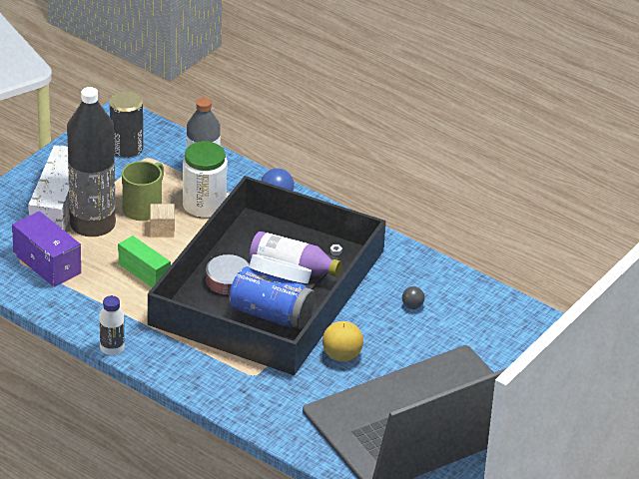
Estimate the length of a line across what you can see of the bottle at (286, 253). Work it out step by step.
Actual size ≈ 17.5 cm
Opposite edges: (253, 242), (339, 270)
Apparent size = sqrt((339 - 253)^2 + (270 - 242)^2) = 90 px
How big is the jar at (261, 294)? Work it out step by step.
Actual size ≈ 15.6 cm
Opposite edges: (231, 284), (312, 311)
Apparent size = sqrt((312 - 231)^2 + (311 - 284)^2) = 85 px
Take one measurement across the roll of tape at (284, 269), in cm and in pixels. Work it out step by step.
Actual size ≈ 11.0 cm
Opposite edges: (250, 260), (308, 276)
Apparent size = sqrt((308 - 250)^2 + (276 - 260)^2) = 60 px
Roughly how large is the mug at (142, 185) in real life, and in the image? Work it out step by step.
Actual size ≈ 11.5 cm
Opposite edges: (142, 161), (142, 220)
Apparent size = 220 - 161 = 59 px
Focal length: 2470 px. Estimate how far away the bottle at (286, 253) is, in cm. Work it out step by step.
Depth = focal length * actual size / apparent size = 2470 * 17.5 / 90 = 480.3 cm
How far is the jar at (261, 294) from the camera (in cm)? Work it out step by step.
Depth = focal length * actual size / apparent size = 2470 * 15.6 / 85 = 453.3 cm
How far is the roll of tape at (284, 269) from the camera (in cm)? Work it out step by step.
Depth = focal length * actual size / apparent size = 2470 * 11.0 / 60 = 452.8 cm
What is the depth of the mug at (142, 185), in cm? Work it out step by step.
Depth = focal length * actual size / apparent size = 2470 * 11.5 / 59 = 481.4 cm
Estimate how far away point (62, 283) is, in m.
4.621
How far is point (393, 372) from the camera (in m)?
4.447
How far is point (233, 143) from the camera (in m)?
6.213
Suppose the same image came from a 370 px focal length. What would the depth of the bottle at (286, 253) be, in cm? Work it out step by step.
Depth = focal length * actual size / apparent size = 370 * 17.5 / 90 = 71.9 cm
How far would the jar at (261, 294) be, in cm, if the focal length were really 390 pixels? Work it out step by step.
Depth = focal length * actual size / apparent size = 390 * 15.6 / 85 = 71.6 cm
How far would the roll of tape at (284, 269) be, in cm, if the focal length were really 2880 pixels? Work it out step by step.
Depth = focal length * actual size / apparent size = 2880 * 11.0 / 60 = 528.0 cm
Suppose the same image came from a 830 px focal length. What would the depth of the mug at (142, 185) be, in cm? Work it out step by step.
Depth = focal length * actual size / apparent size = 830 * 11.5 / 59 = 161.8 cm
